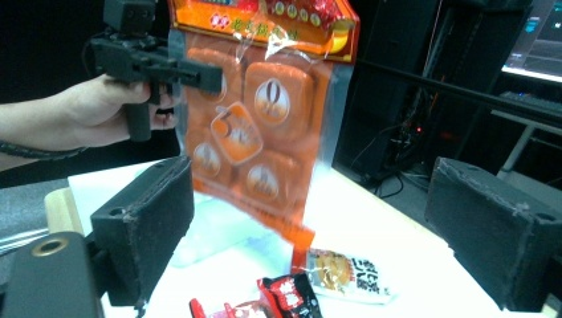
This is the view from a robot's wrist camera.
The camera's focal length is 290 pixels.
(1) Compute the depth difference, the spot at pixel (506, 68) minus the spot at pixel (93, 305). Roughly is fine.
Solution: 128 centimetres
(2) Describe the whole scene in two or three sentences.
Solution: A person's hand is holding a black gripper-like device next to a large, clear and orange package with several rounded orange pieces showing inside. Below it, a few small wrapped packets lie on a pale surface, including red and black ones. Dark jaws frame the left and right of the view, and the background is dim with dark equipment and part of a lit screen.
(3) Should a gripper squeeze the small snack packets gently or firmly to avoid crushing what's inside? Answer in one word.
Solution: Gently
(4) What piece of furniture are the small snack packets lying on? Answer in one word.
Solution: Table
